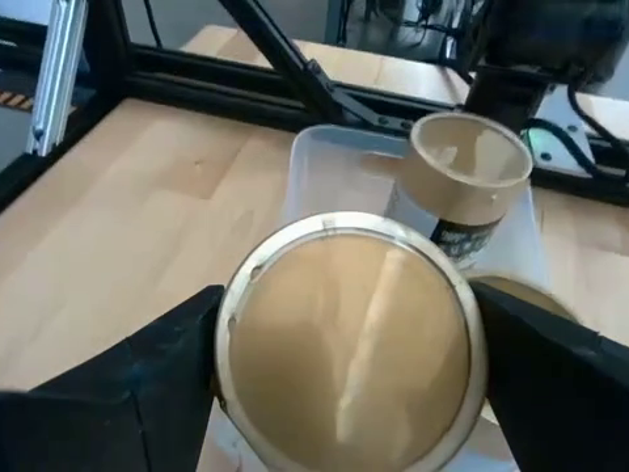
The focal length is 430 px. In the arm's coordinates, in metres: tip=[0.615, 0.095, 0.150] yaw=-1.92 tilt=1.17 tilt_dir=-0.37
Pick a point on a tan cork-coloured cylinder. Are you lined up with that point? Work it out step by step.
Tan cork-coloured cylinder: pixel (346, 344)
Where the gripper would land if lowered vertically: (341, 309)
Error right in the picture ≈ -0.001 m
Error up in the picture ≈ -0.016 m
Picture right, in the arm's axes = (cos(yaw), sin(yaw)) = (cos(-1.92), sin(-1.92)) = (-0.342, -0.940)
Picture up, in the arm's axes = (-sin(yaw), cos(yaw)) = (0.940, -0.342)
Move = error right * picture right + error up * picture up = -0.001 * (-0.342, -0.940) + (-0.016) * (0.940, -0.342) = (-0.015, 0.006) m
New position = tip + move = (0.615, 0.095) + (-0.015, 0.006) = (0.600, 0.101) m
Distance to move = sqrt((-0.015)^2 + 0.006^2) = 0.016 m
Lined up (within 0.02 m)? 0.016 < 0.02, so yes
